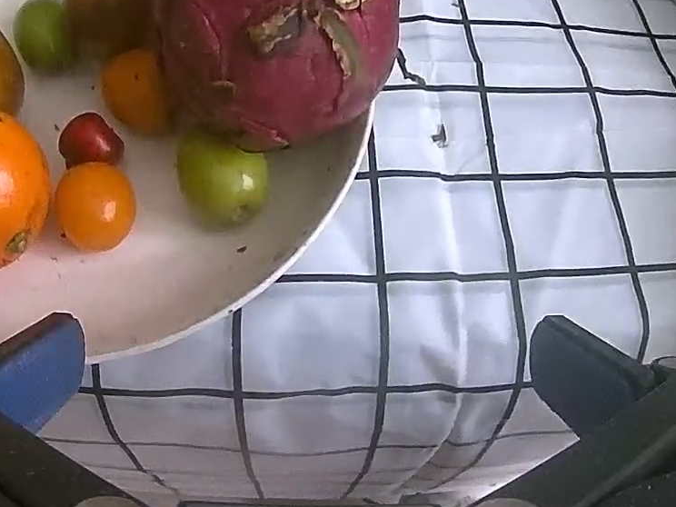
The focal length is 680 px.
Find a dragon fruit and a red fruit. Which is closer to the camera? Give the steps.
Dragon fruit: pixel (274, 0), depth ≈ 16.7 cm
Red fruit: pixel (88, 140), depth ≈ 22.0 cm
Depths: 16.7 < 22.0
Answer: dragon fruit
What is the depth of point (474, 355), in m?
0.208
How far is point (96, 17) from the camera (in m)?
0.228
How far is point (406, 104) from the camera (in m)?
0.257
